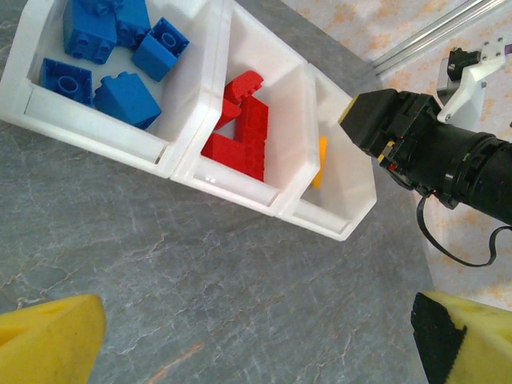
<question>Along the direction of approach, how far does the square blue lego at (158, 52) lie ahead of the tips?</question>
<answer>The square blue lego at (158, 52) is 232mm ahead.</answer>
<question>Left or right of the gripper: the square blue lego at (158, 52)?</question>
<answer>Left, no doubt.</answer>
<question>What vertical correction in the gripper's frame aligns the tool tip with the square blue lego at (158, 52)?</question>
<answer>You'd move 63mm up.</answer>
